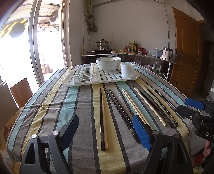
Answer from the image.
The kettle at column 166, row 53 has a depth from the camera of 99 cm.
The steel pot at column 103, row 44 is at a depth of 143 cm.
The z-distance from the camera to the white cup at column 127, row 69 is 36 cm.
